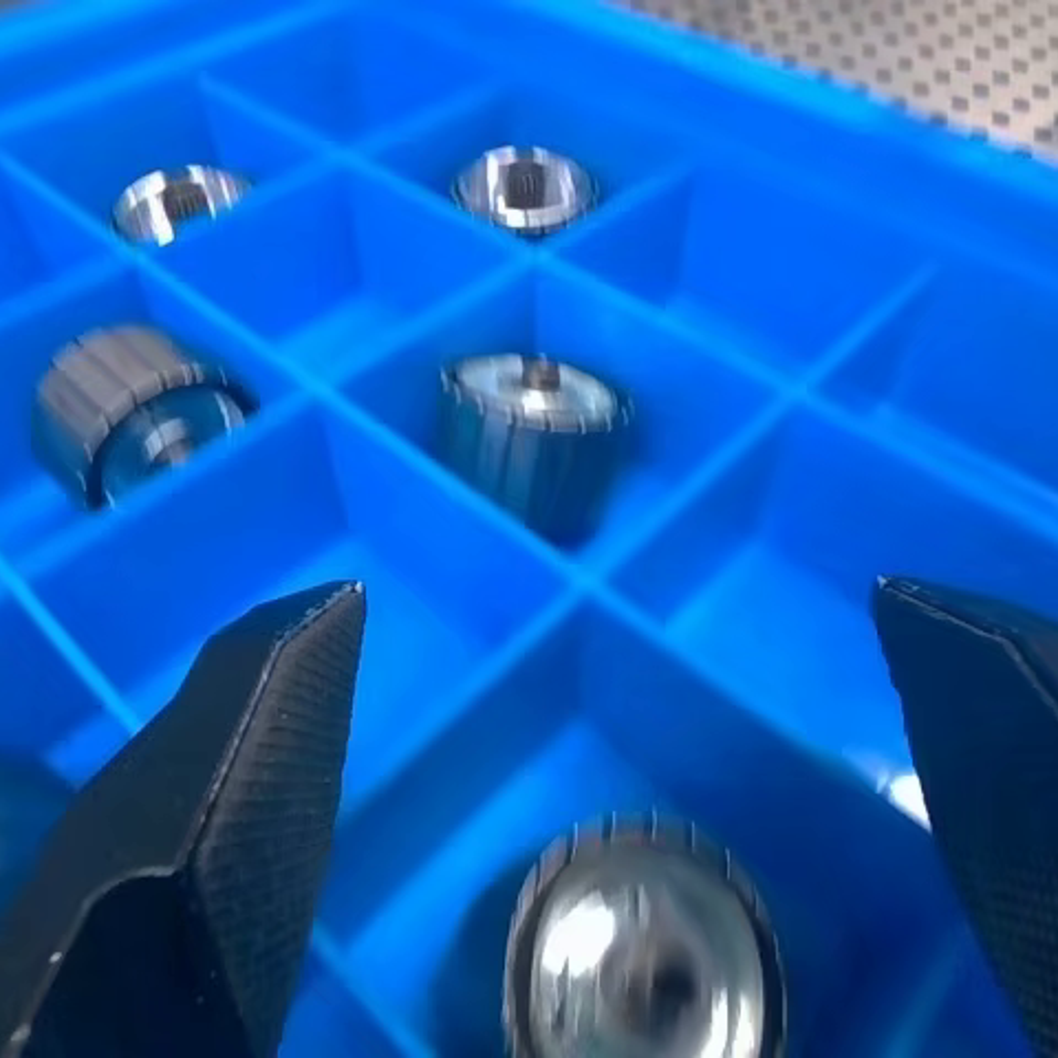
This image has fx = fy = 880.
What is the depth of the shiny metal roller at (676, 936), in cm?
10.0
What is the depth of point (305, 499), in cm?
15.1
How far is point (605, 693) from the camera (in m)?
0.130
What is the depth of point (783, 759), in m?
0.106
